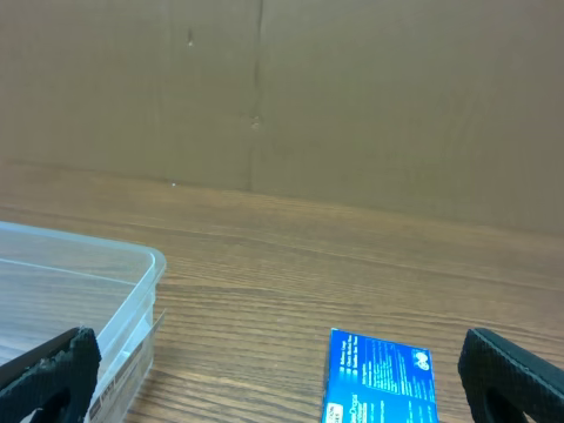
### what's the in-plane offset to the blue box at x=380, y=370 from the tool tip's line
Move 0.080 m right and 0.159 m down to align with the blue box at x=380, y=370.

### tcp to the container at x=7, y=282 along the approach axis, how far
0.191 m forward.

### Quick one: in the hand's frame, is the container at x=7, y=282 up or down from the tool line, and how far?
The up/down offset of the container at x=7, y=282 from the tool axis, in the gripper's frame, is 0.117 m down.

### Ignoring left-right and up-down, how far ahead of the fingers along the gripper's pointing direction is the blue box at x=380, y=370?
About 0.140 m.

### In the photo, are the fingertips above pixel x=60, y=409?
Yes.

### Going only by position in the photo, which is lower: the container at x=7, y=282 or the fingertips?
The fingertips are lower in the photo.

